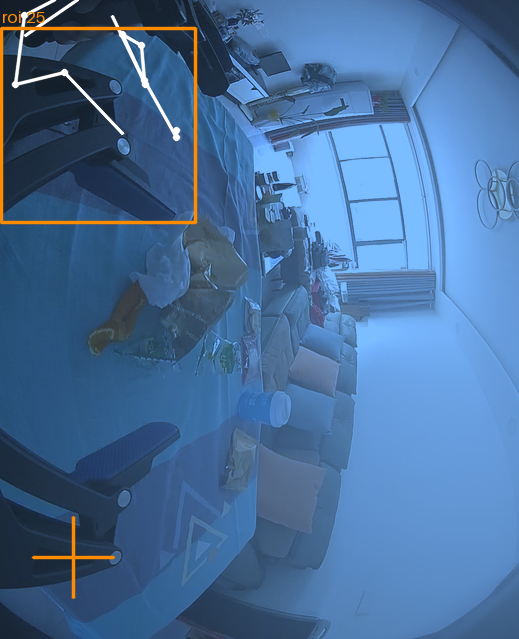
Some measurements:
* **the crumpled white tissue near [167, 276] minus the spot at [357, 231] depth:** -441.4 centimeters
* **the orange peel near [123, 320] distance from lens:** 19.2 centimeters
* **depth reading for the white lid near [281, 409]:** 36.8 centimeters
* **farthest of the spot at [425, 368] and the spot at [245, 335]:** the spot at [425, 368]
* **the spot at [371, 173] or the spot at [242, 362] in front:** the spot at [242, 362]
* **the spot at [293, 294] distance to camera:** 227.9 centimeters
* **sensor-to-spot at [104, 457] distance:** 6.7 centimeters
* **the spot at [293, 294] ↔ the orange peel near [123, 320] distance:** 218.1 centimeters
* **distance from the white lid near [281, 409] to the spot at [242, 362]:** 10.2 centimeters
